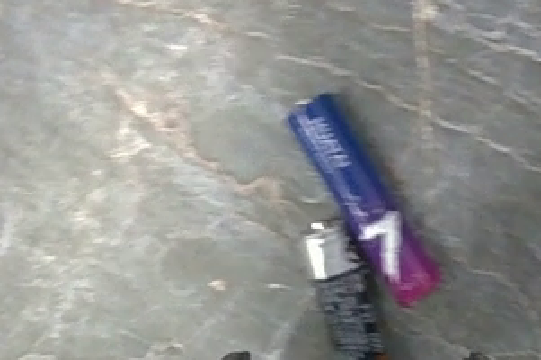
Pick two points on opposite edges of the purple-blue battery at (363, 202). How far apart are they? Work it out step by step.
Physical size ~ 4.3 cm
Edge pixels: (303, 102), (422, 298)
Size in the image = sqrt((422 - 303)**2 + (298 - 102)**2) = 229 px
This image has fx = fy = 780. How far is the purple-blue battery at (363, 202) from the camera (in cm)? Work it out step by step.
Distance from the camera = focal length * physical size / size in the image = 780 * 4.3 / 229 = 14.6 cm
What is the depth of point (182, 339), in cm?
16.7
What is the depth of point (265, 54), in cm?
15.3
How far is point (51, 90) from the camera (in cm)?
15.9
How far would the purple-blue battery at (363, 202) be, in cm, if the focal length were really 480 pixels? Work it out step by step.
Distance from the camera = focal length * physical size / size in the image = 480 * 4.3 / 229 = 9.0 cm
